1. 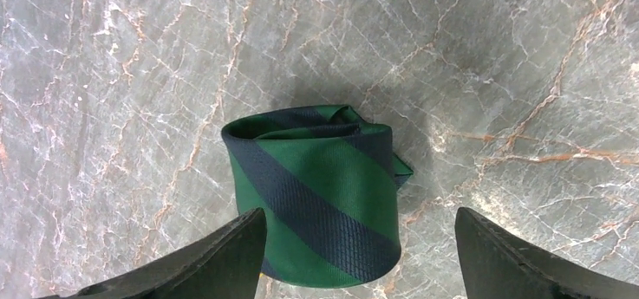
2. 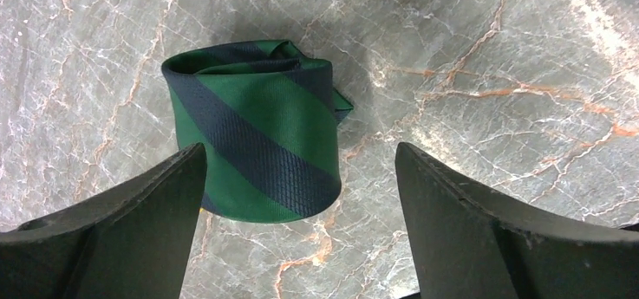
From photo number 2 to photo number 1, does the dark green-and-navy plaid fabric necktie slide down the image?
Yes

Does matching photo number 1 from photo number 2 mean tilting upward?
Yes

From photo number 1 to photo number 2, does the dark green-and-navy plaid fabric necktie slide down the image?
No

